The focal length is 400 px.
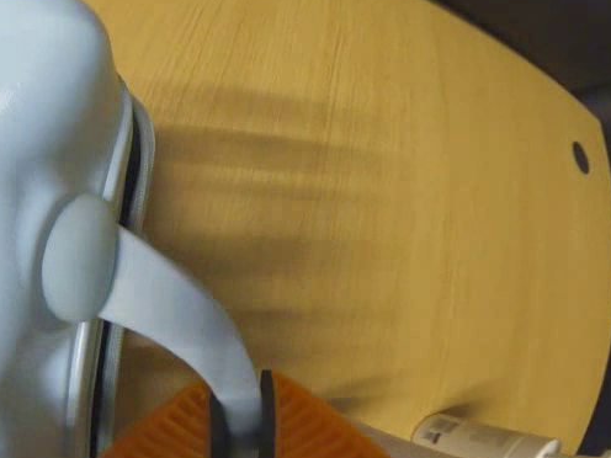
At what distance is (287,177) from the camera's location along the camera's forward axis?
0.862ft

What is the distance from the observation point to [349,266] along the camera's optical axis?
0.892 ft

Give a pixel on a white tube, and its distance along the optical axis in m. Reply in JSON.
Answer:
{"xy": [493, 446], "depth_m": 0.205}

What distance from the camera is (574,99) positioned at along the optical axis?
1.734 feet

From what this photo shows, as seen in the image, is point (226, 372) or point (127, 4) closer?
point (226, 372)

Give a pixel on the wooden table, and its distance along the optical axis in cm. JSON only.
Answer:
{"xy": [376, 174], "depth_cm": 29.8}

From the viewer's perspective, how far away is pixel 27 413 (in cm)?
7.4

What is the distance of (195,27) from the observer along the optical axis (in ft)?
0.821

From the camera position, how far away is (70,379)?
93mm

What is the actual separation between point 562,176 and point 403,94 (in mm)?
292

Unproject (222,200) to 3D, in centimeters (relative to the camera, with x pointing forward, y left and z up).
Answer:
(23.9, 5.1, 2.0)

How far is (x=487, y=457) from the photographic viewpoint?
0.658 ft

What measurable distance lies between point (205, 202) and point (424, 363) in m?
0.217

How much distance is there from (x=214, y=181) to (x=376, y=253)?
12.9 centimetres

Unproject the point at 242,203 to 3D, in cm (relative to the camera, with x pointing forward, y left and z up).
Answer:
(24.5, 4.0, 1.8)

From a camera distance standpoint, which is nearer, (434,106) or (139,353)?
(139,353)

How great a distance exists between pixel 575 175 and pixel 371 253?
16.16 inches

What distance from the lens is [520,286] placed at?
362mm

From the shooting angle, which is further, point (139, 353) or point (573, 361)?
point (573, 361)
